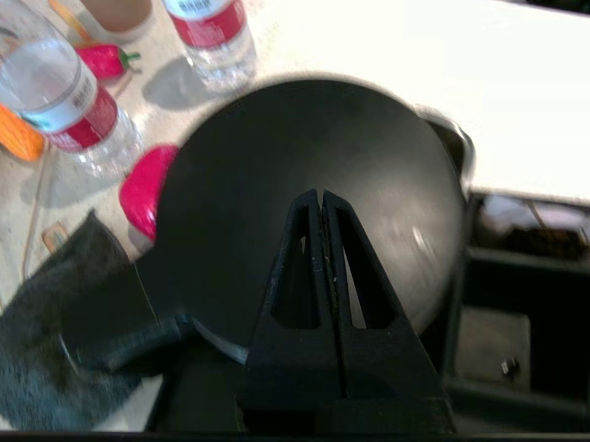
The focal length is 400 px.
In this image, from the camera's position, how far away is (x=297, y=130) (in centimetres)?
16.0

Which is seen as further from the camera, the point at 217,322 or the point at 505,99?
the point at 505,99

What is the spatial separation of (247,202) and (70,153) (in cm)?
25.1

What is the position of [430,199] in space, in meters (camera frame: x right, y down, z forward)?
(0.048, -0.008, 0.144)

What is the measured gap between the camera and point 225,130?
0.540 ft

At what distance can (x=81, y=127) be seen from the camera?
0.30 meters

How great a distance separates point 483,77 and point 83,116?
350 mm

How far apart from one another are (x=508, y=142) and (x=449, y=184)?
10.17 inches

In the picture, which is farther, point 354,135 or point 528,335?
point 528,335

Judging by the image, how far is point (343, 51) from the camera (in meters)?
0.41

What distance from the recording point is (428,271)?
135 millimetres

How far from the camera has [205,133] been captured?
16.6 cm

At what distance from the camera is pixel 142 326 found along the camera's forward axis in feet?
0.48

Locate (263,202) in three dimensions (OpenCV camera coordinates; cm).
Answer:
(-1.1, -0.7, 15.3)

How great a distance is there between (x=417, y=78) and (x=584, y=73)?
0.481 feet

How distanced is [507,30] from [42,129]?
421 millimetres

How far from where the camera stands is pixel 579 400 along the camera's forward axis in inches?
9.27

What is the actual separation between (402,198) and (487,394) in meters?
0.16

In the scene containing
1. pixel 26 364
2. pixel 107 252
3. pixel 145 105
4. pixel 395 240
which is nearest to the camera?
pixel 395 240

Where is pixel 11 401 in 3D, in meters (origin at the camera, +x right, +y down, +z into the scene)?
(-0.199, 0.127, 0.275)

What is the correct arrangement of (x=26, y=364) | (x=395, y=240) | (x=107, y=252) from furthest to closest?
(x=107, y=252)
(x=26, y=364)
(x=395, y=240)

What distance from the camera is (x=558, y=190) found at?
0.34 meters

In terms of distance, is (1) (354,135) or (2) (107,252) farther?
(2) (107,252)
